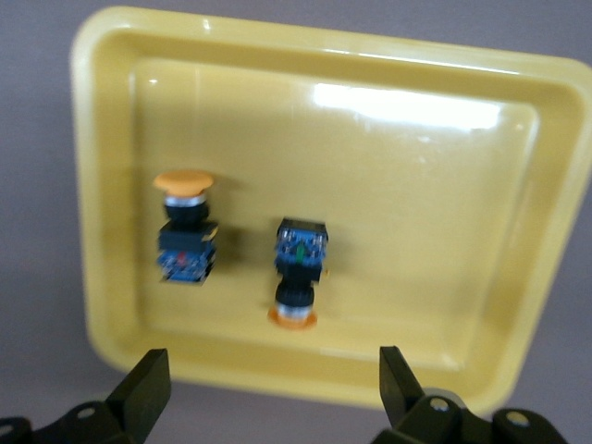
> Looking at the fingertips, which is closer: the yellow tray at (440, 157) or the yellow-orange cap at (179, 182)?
the yellow-orange cap
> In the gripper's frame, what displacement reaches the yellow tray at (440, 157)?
11.2 cm right, 9.5 cm up and 9.9 cm forward
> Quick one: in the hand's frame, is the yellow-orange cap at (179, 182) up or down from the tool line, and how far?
7.8 cm up
